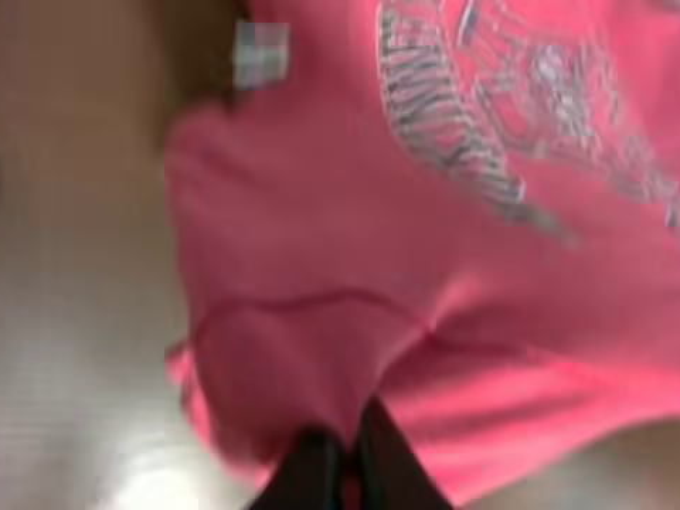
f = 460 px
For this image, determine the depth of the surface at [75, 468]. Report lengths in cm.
32.1 centimetres.
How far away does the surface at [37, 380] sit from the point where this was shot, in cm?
30.7 centimetres.
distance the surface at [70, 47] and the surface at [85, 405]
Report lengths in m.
0.239 metres.
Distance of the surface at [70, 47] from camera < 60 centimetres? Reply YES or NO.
YES.
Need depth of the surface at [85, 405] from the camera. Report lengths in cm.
32.0 centimetres.
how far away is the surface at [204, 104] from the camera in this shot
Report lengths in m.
0.318 metres.
